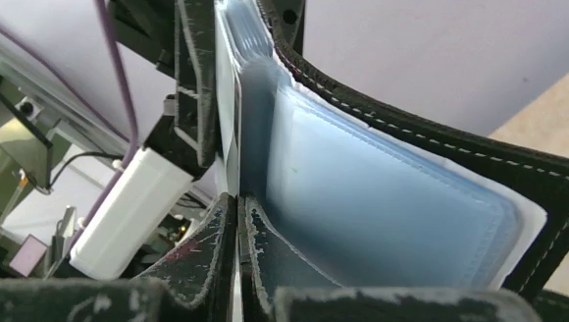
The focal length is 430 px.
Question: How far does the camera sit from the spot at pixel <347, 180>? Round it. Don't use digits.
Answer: Eleven centimetres

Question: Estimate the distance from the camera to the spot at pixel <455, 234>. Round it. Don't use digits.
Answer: Ten centimetres

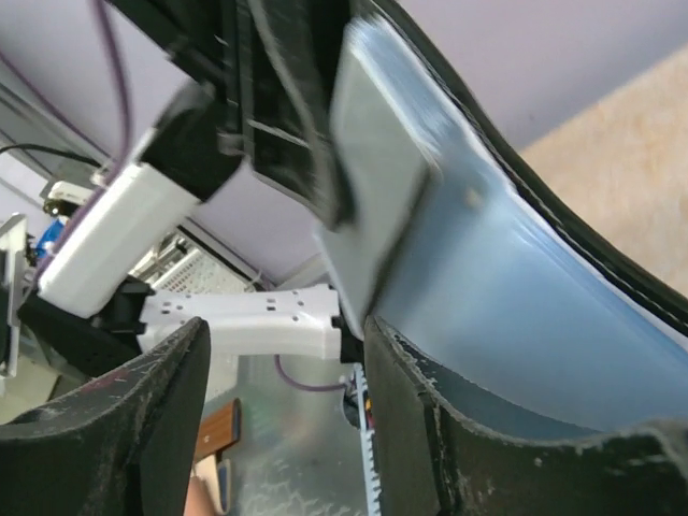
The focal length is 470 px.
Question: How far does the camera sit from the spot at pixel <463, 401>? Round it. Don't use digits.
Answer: Eight centimetres

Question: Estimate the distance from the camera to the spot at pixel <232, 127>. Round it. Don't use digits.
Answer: Twenty-two centimetres

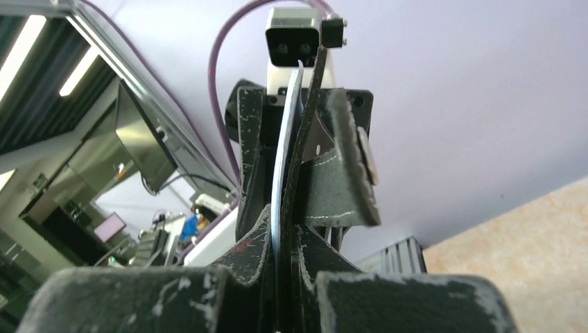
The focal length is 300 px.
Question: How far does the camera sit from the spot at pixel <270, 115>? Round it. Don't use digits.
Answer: Twenty-five centimetres

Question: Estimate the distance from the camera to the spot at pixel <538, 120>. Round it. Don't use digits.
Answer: Fifty-seven centimetres

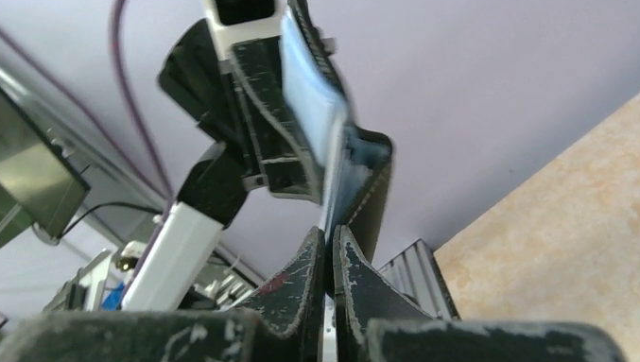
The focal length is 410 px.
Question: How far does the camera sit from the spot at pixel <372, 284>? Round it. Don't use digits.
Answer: Nine centimetres

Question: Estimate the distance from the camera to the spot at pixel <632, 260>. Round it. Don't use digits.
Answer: Forty-four centimetres

